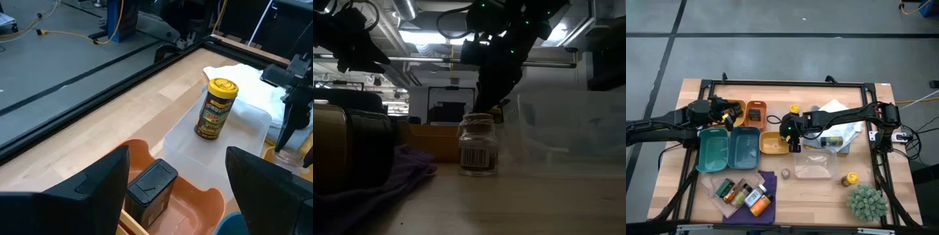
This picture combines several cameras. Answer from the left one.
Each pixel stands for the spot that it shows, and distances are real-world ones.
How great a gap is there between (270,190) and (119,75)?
2232 millimetres

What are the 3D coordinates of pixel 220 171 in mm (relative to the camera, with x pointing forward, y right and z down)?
(351, 107, 90)

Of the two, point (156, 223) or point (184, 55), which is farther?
point (184, 55)

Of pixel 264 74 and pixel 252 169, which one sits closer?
pixel 252 169

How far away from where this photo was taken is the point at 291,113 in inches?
10.99

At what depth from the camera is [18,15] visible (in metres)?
3.138

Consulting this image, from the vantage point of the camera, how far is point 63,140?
0.360m

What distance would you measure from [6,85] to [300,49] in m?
2.183

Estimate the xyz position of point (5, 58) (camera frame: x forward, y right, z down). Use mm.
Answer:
(2222, -1614, -630)

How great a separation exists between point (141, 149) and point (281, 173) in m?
0.245

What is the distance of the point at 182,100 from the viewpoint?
1.622 ft

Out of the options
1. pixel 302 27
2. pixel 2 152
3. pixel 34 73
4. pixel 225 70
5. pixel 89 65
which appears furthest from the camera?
pixel 89 65

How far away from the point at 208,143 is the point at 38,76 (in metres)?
2.113

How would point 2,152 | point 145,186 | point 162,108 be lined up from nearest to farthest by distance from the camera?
point 145,186 → point 2,152 → point 162,108

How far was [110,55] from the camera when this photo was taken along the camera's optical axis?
2.544 meters

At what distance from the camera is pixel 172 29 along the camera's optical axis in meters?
3.195

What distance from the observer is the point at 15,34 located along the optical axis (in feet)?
8.801

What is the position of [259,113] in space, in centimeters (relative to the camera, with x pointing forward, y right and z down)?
(39.4, 19.2, -0.7)

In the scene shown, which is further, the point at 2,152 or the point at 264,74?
the point at 2,152

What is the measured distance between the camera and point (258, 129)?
16.19 inches

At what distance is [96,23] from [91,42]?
726 millimetres

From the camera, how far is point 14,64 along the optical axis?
84.36 inches

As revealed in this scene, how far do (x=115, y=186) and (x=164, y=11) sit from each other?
297.8 cm
